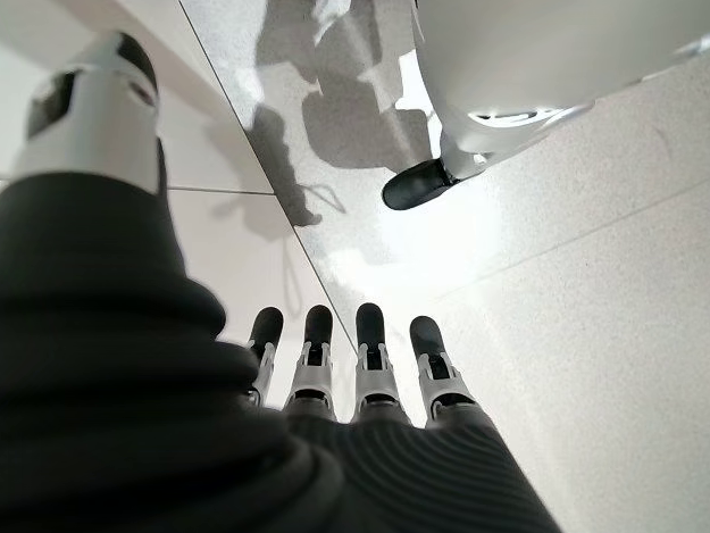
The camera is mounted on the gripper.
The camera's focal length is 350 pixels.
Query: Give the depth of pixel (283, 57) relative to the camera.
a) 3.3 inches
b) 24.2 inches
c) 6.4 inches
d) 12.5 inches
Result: b
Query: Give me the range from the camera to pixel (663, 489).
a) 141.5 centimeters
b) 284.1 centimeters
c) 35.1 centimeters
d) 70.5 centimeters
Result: d
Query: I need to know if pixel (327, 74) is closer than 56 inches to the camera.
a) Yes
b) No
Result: a
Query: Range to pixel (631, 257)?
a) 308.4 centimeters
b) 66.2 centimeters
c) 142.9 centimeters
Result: b
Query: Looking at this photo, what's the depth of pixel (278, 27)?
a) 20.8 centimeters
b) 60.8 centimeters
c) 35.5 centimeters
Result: b
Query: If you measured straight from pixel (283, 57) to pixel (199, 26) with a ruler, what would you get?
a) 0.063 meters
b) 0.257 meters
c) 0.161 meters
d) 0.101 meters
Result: c
